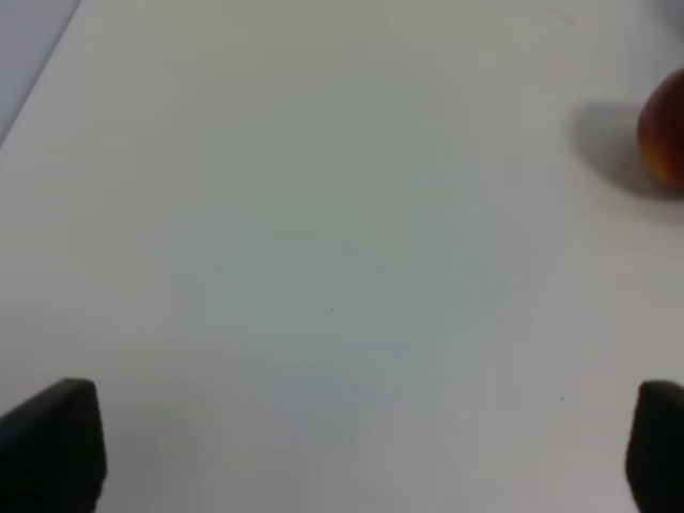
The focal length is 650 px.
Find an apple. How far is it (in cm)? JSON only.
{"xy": [665, 128], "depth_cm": 39.1}
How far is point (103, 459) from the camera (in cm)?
12.5
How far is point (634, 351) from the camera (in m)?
0.369
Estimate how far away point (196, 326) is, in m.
0.369
